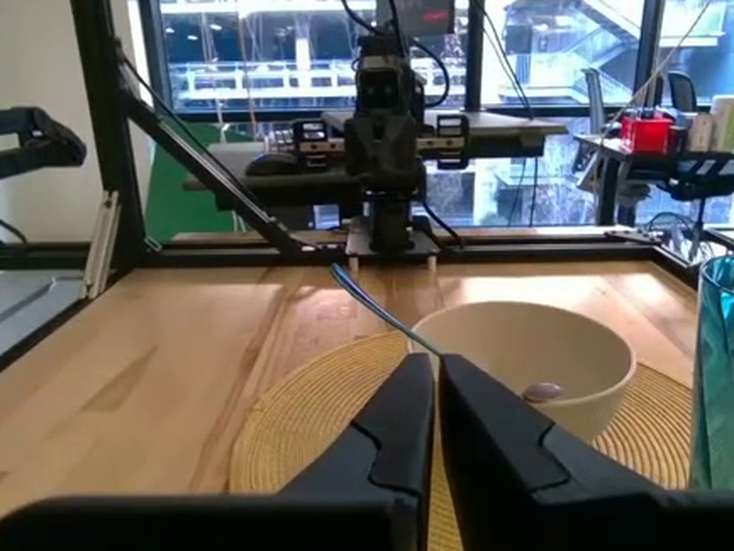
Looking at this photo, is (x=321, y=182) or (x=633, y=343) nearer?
(x=633, y=343)

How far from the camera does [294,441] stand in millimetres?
392

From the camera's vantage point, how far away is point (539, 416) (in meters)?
0.07

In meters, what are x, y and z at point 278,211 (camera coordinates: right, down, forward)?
(-0.171, -0.125, 1.085)

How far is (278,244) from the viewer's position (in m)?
0.76

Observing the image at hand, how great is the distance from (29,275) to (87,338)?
0.891ft

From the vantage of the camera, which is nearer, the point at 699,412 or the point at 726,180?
the point at 699,412

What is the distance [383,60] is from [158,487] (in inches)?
17.67

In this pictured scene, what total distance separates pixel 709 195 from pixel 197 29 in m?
3.12

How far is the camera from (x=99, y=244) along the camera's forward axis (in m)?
0.71

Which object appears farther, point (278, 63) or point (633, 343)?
point (278, 63)

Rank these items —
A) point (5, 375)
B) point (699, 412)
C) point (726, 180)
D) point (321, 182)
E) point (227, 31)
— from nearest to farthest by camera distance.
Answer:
point (699, 412) → point (5, 375) → point (321, 182) → point (726, 180) → point (227, 31)

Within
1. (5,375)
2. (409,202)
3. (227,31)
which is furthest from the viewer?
(227,31)

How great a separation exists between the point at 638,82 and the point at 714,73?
1.729 feet

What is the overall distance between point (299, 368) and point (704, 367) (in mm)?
327

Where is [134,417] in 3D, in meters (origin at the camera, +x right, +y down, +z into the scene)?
(-0.179, 0.110, 0.428)

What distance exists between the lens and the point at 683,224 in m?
3.23

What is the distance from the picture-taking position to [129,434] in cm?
40.7

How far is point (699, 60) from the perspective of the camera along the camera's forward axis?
11.591 feet

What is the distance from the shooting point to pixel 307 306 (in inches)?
24.72

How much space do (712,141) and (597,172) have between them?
576 millimetres

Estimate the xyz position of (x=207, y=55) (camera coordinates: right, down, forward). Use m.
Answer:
(-0.972, -1.348, 3.410)

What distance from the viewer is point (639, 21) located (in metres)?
3.49
